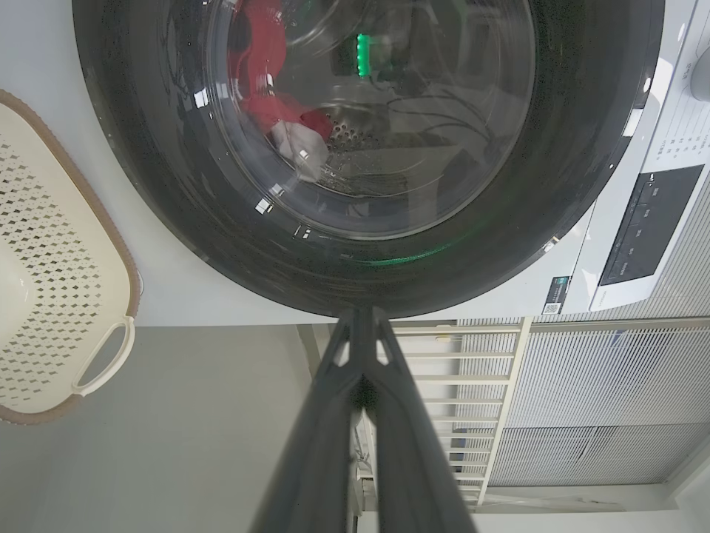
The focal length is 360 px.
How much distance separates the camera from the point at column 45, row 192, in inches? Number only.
15.6

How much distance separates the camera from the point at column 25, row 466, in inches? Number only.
17.4

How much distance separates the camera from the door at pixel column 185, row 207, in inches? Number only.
14.6

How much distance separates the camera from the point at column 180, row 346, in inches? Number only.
31.5

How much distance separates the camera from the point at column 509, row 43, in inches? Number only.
12.6

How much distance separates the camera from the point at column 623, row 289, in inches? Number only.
18.3

